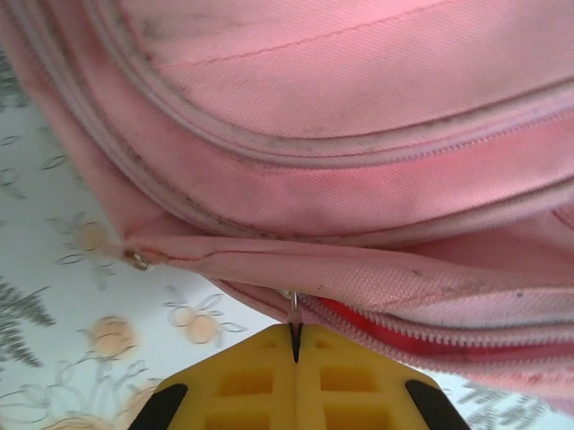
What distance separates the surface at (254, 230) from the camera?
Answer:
12.1 cm
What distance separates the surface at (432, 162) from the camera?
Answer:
12.6 cm
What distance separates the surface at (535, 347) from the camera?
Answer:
10.0 cm
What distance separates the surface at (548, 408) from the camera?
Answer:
15.8 cm
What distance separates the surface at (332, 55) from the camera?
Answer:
12.8 cm
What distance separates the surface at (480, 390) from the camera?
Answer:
15.6 cm
